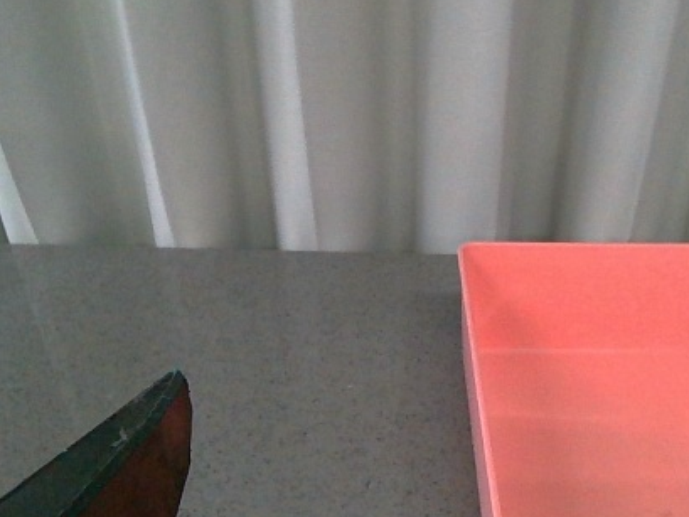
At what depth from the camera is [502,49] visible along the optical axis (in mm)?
585

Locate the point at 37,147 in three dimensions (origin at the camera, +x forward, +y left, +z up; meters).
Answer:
(0.719, 0.316, 0.116)

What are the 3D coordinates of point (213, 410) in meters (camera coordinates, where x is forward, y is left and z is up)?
(0.524, 0.099, -0.116)

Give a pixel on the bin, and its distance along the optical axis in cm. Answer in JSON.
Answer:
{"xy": [622, 421], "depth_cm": 47.9}

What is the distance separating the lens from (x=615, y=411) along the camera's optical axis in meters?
0.49

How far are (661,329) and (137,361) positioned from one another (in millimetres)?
440

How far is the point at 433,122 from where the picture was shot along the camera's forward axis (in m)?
0.64

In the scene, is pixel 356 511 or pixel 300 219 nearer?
pixel 356 511

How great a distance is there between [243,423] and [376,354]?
0.12 metres

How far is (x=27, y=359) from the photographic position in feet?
1.95

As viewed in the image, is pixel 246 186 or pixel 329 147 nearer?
pixel 329 147

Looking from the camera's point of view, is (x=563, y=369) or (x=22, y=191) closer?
(x=563, y=369)

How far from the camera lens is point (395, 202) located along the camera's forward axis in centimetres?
71.5

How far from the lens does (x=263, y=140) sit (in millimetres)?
697

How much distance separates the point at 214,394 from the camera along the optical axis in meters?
0.54

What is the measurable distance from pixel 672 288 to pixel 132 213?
0.57 metres

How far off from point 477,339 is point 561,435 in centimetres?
11.6

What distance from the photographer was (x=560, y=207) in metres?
0.69
